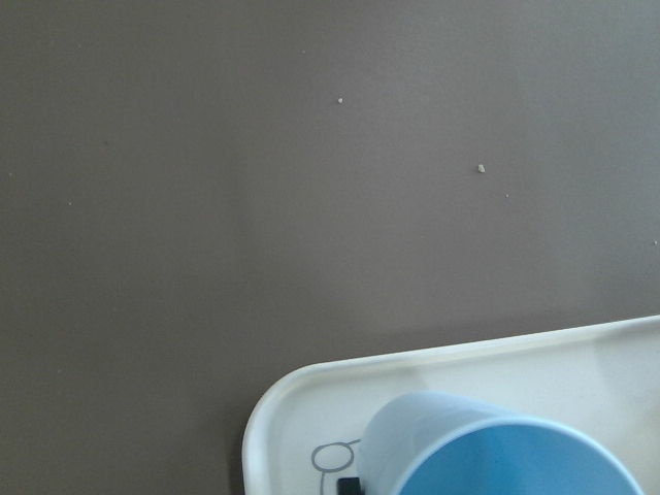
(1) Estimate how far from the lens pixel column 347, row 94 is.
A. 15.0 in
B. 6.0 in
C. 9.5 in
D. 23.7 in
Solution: C
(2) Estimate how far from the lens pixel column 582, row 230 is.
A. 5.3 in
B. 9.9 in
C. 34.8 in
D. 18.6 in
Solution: B
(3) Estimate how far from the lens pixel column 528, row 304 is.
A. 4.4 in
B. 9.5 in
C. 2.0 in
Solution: B
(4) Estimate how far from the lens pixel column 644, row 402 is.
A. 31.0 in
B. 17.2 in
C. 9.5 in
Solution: C
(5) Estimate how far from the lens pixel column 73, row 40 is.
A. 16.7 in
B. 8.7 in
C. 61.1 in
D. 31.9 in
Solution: B
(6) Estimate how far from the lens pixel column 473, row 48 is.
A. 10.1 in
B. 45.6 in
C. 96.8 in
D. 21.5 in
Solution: A
